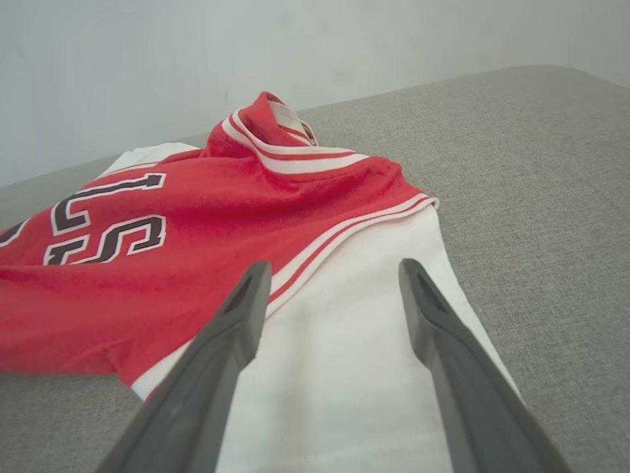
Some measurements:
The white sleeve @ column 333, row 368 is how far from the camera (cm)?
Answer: approx. 13.0 centimetres
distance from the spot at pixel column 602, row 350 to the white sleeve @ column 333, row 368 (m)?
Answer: approx. 0.109 metres
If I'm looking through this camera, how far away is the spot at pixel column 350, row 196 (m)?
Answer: approx. 0.200 metres
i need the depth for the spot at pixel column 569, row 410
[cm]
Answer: approx. 10.2 centimetres
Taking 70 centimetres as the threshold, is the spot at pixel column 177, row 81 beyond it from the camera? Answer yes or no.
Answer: no
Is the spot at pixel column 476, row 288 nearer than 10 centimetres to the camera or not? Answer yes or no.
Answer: no
